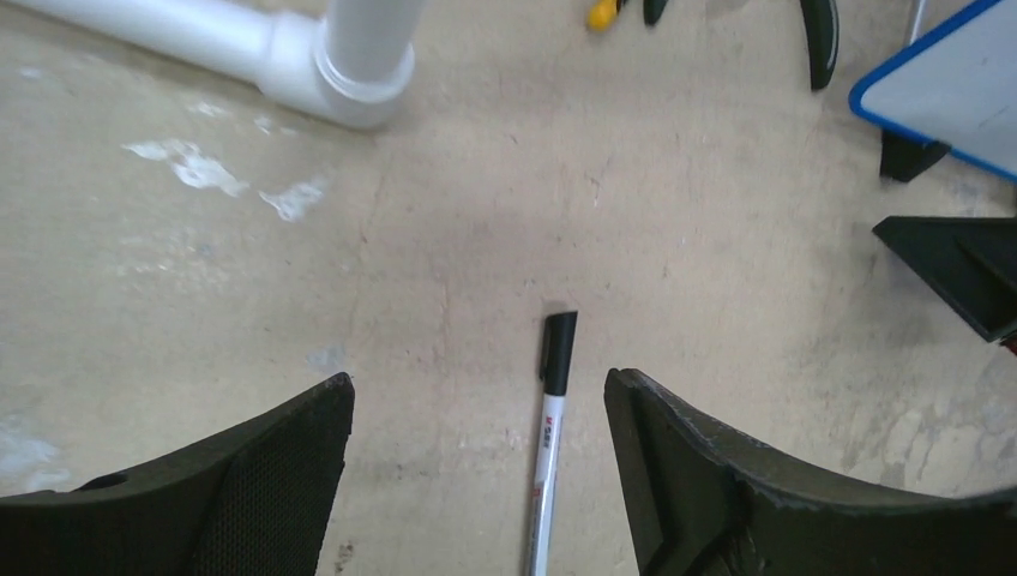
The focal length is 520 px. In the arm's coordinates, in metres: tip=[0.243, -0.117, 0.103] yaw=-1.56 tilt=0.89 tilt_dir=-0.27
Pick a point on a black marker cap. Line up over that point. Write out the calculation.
Black marker cap: pixel (559, 324)
Spot straight below the gripper: (430, 345)
Error right in the image ≈ 0.060 m
Error up in the image ≈ 0.009 m
Image right, in the arm's axes = (cos(yaw), sin(yaw)) = (cos(-1.56), sin(-1.56)) = (0.011, -1.000)
Image up, in the arm's axes = (-sin(yaw), cos(yaw)) = (1.000, 0.011)
Move = error right × image right + error up × image up = 0.060 × (0.011, -1.000) + 0.009 × (1.000, 0.011) = (0.010, -0.060) m
New position = tip + move = (0.243, -0.117) + (0.010, -0.060) = (0.253, -0.177) m
Distance to move = √(0.010² + (-0.060)²) = 0.061 m
Lined up before moving (within 0.02 m)? 0.061 ≥ 0.02, so no
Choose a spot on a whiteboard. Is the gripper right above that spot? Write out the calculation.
Whiteboard: pixel (937, 95)
Spot straight below the gripper: (430, 345)
Error right in the image ≈ 0.263 m
Error up in the image ≈ 0.134 m
Image right, in the arm's axes = (cos(yaw), sin(yaw)) = (cos(-1.56), sin(-1.56)) = (0.011, -1.000)
Image up, in the arm's axes = (-sin(yaw), cos(yaw)) = (1.000, 0.011)
Move = error right × image right + error up × image up = 0.263 × (0.011, -1.000) + 0.134 × (1.000, 0.011) = (0.137, -0.262) m
New position = tip + move = (0.243, -0.117) + (0.137, -0.262) = (0.380, -0.379) m
Distance to move = √(0.137² + (-0.262)²) = 0.296 m
Lined up (within 0.02 m)? 0.296 ≥ 0.02, so no
